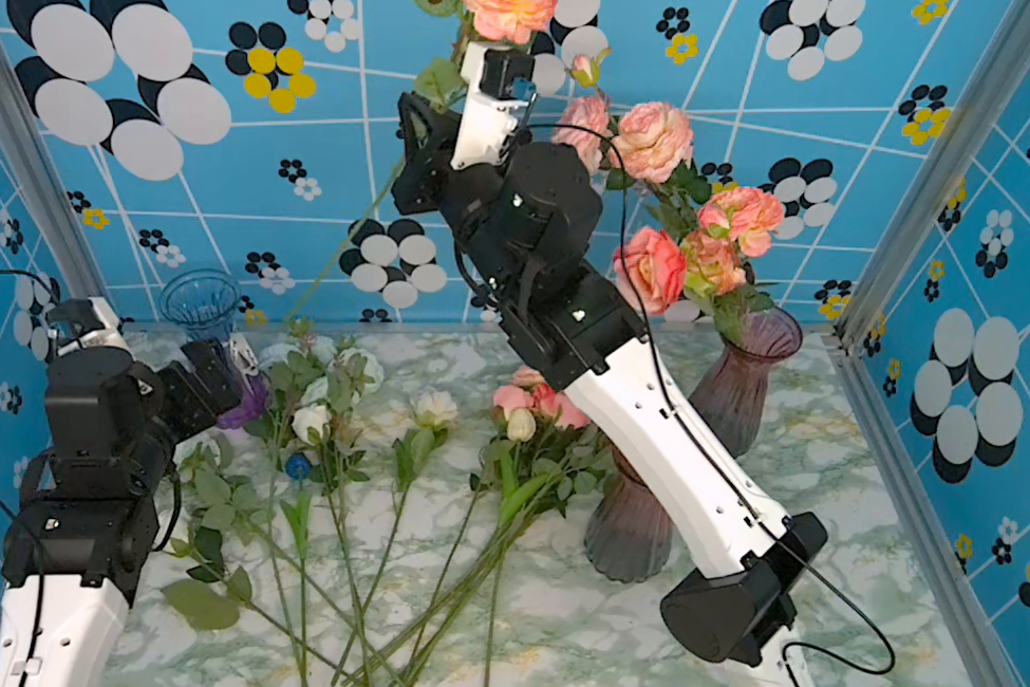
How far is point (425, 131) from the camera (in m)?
0.625
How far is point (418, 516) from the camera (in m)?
1.026
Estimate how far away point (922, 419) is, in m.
1.097
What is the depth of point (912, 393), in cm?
112.0
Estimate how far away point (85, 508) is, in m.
0.519
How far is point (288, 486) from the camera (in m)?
1.040
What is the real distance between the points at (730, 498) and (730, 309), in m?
0.284
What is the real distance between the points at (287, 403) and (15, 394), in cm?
35.1
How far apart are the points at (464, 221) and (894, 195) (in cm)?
78.0
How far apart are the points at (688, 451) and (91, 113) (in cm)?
84.4
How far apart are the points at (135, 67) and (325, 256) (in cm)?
36.1
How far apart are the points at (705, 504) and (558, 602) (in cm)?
42.4
